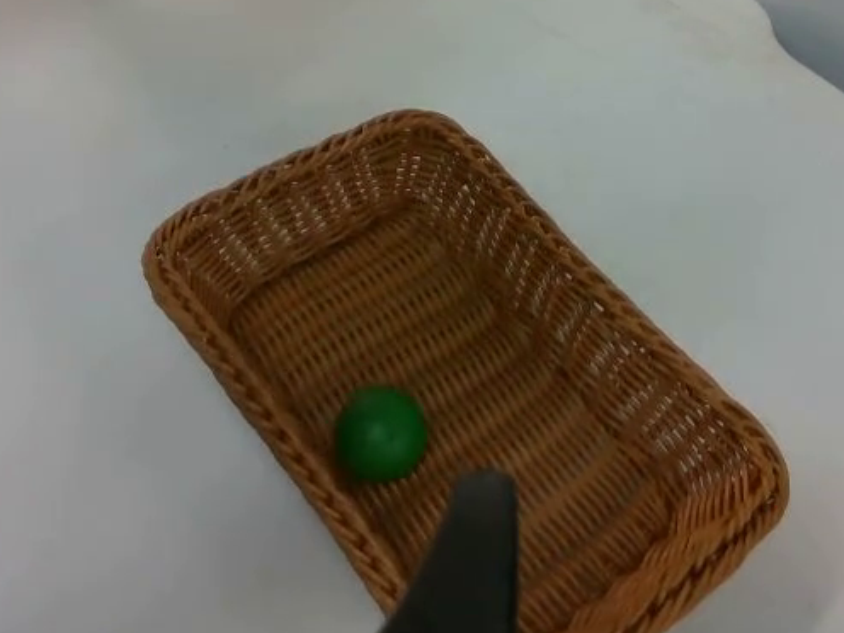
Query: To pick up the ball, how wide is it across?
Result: 4.5 centimetres
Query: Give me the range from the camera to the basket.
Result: 51.4 centimetres
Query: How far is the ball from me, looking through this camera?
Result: 48.3 centimetres
